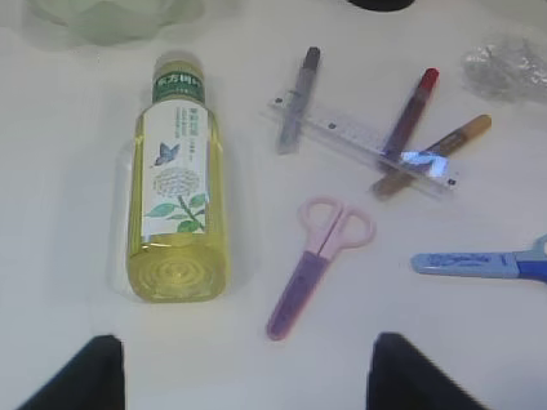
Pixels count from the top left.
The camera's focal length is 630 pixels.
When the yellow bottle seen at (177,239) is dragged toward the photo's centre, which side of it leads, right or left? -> right
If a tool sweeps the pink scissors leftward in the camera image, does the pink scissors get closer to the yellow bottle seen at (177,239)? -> yes
